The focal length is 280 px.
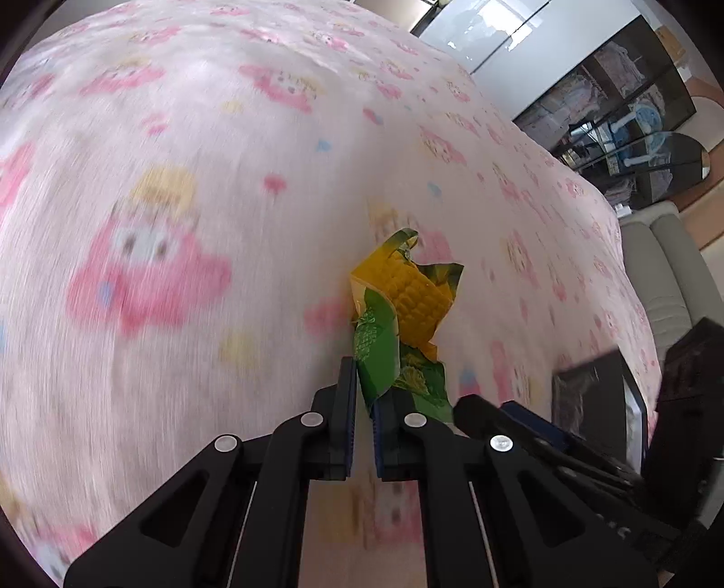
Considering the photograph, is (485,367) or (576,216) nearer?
(485,367)

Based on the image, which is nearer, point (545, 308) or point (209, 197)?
point (209, 197)

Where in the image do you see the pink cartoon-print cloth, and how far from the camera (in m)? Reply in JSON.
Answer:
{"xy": [203, 180], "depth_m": 0.132}

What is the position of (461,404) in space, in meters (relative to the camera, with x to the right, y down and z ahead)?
(0.048, 0.052, 0.118)

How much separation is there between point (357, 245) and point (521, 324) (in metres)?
0.22

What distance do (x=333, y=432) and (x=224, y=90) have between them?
0.25 metres

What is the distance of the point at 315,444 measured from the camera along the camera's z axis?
0.239 feet

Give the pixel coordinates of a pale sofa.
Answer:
(665, 271)

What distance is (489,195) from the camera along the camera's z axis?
0.35 meters

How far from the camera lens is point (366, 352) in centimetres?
11.6

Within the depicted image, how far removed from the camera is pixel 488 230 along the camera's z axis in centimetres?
30.7

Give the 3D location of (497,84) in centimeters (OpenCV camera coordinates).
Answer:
(81.9, -125.1, 115.0)

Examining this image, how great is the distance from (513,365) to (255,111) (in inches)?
12.69

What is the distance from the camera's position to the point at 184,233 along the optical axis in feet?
0.38

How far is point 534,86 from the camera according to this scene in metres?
1.05

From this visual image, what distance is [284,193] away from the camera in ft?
0.53

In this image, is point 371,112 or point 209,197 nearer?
point 209,197

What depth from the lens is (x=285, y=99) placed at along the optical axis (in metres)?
0.20

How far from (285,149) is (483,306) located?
215 millimetres
